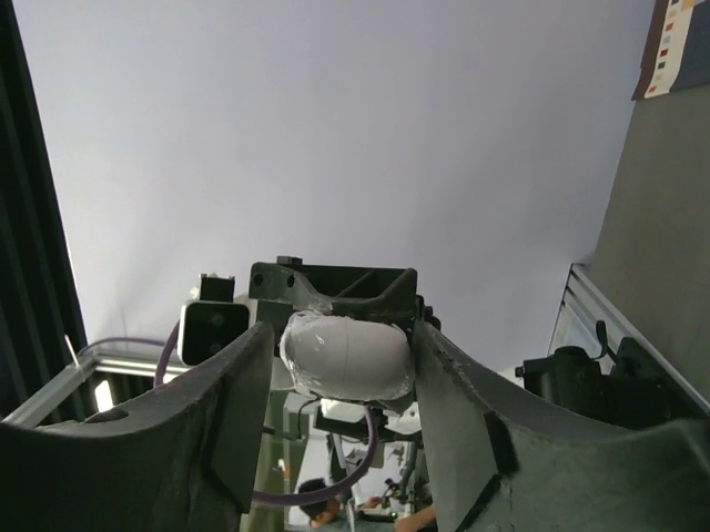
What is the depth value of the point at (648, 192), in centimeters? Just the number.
53.6
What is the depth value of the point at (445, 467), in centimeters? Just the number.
10.2
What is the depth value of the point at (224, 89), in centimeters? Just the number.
67.8
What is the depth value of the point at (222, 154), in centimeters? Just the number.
71.9
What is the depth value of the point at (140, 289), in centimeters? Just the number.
84.3
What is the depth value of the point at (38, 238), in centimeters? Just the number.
224.5
